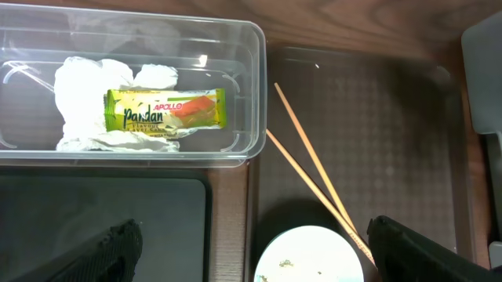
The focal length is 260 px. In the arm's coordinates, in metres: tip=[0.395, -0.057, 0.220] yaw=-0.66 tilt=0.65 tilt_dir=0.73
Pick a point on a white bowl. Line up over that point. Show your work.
White bowl: at (309, 254)
Going straight down, the gripper lands at: (226, 200)
Error right in the image ≈ 0.099 m
Error up in the image ≈ -0.065 m
Image right, in the arm's axes = (cos(yaw), sin(yaw)) = (cos(-0.66), sin(-0.66)) = (0.790, -0.613)
Image up, in the arm's axes = (-sin(yaw), cos(yaw)) = (0.613, 0.790)
Move = error right × image right + error up × image up = 0.099 × (0.790, -0.613) + (-0.065) × (0.613, 0.790) = (0.038, -0.112) m
New position = tip + move = (0.395, -0.057) + (0.038, -0.112) = (0.433, -0.169) m
Length of the move = √(0.038² + (-0.112)²) = 0.118 m
Lined up before the move (within 0.02 m)? 0.118 ≥ 0.02, so no
